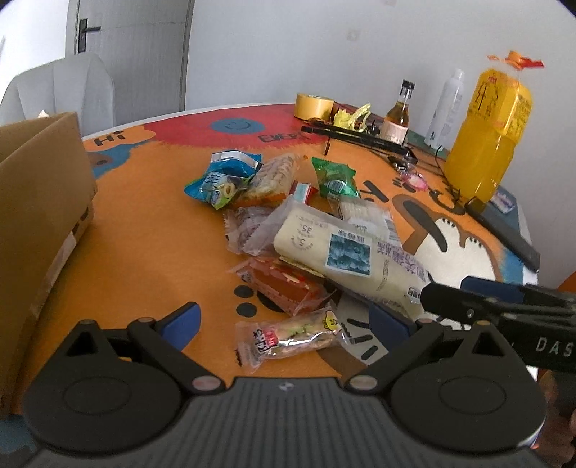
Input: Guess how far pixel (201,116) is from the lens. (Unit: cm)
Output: Roughly 45.7cm from the viewpoint.
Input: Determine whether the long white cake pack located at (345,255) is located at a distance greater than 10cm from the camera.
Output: yes
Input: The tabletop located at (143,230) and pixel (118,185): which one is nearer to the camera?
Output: The tabletop located at (143,230), I think.
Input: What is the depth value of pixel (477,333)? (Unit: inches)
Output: I'd say 2.9in.
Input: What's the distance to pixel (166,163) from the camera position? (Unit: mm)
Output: Somewhere near 299mm.
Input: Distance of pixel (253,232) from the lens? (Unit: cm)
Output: 17.6cm or so.
